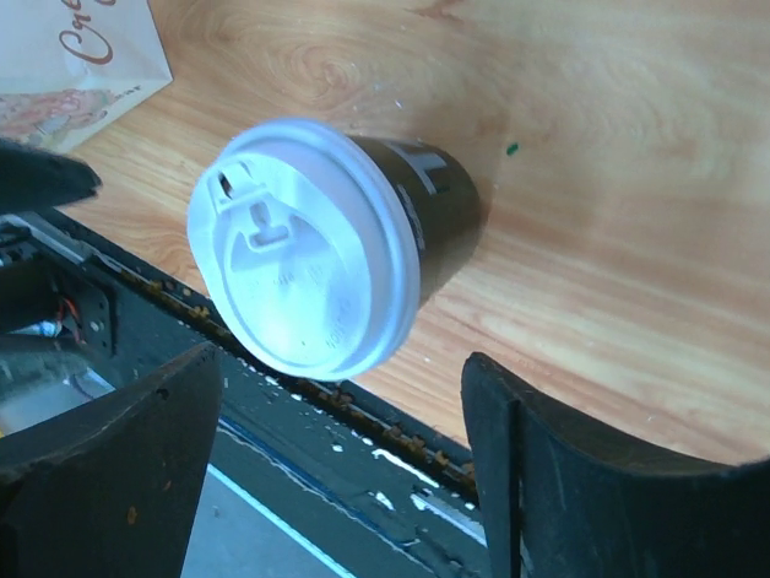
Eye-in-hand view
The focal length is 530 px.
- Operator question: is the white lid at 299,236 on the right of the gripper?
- No
